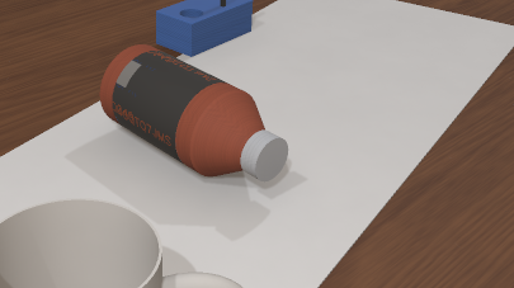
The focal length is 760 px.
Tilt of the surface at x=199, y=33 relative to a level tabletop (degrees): 90
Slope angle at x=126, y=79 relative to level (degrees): 50
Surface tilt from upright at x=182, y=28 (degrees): 1
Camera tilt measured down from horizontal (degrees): 30
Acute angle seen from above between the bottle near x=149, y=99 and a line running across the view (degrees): 44
